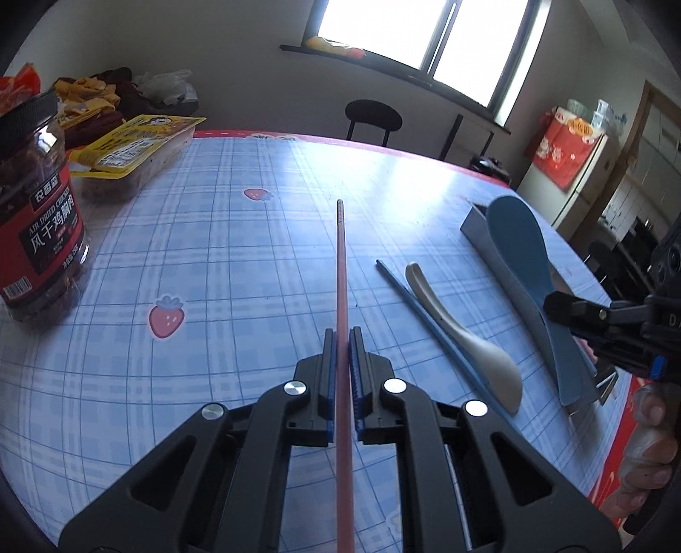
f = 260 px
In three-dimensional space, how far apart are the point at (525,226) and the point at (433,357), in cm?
I'd say 10.9cm.

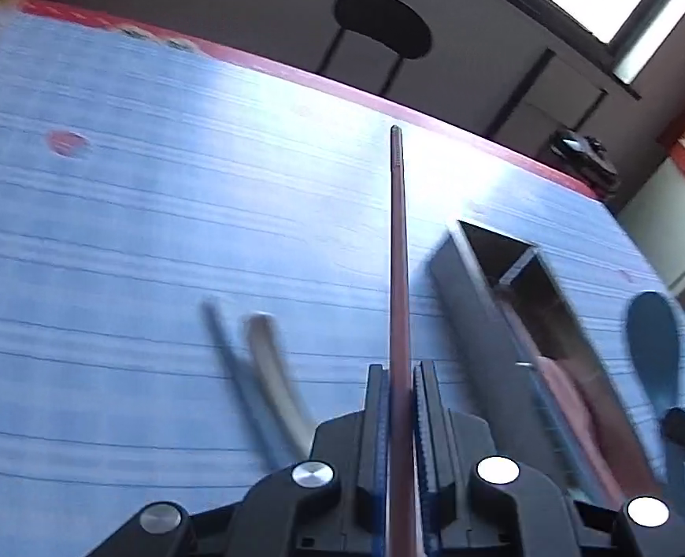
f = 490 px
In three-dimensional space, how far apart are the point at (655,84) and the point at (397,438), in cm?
I'd say 200.4cm.

